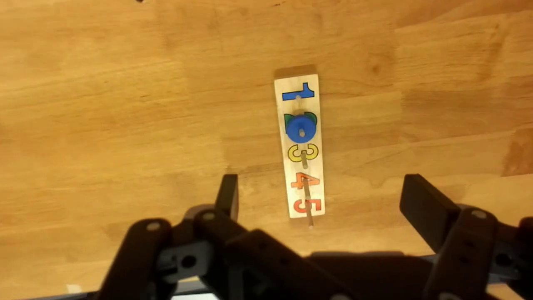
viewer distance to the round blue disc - 39.2 cm
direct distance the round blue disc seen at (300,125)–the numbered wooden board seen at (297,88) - 4.7 cm
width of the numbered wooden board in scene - 5.4 cm
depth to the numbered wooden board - 37.9 cm
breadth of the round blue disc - 3.8 cm
